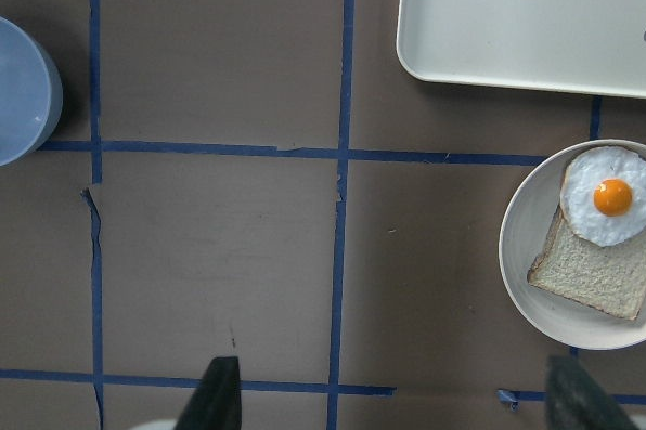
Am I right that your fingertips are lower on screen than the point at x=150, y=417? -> no
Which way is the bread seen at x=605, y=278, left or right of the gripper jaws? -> right
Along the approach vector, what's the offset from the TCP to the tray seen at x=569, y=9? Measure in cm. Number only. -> 33.6
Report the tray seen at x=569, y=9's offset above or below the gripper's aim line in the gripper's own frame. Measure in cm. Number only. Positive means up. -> 19.0
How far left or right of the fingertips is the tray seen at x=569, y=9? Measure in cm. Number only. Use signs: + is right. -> 19.1
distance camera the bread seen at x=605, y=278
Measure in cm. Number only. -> 47.7
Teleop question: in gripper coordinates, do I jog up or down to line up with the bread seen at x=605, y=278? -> down
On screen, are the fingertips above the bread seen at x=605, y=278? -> no
